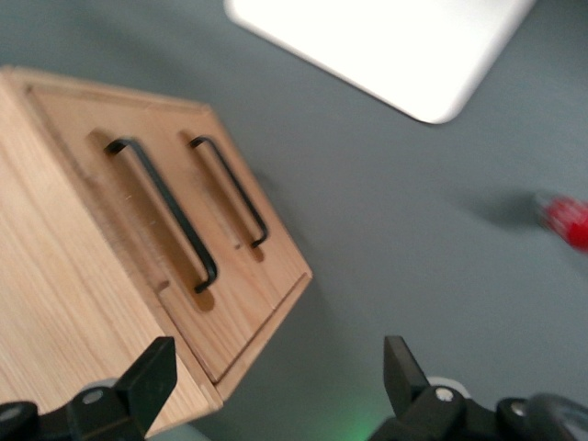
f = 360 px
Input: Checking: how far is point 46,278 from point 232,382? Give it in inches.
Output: Somewhere around 7.4 in.
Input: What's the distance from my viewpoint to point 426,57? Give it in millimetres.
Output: Around 488 mm.
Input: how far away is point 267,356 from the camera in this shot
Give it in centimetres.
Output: 67.5 cm or so.
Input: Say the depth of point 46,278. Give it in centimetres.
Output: Its depth is about 30.6 cm.
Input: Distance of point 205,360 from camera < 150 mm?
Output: No.
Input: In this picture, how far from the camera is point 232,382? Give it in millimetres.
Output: Its depth is about 321 mm.
